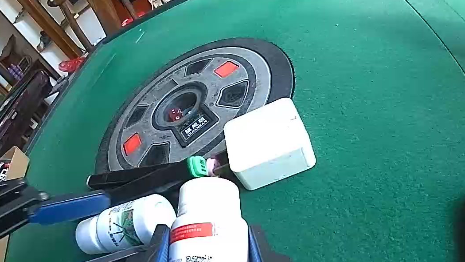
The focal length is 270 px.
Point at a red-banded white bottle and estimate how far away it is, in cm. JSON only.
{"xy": [208, 250], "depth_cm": 9.8}
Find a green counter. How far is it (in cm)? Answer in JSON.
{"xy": [366, 90], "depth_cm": 17.1}
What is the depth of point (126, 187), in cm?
18.8
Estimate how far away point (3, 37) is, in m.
2.48
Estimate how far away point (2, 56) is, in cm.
256.5
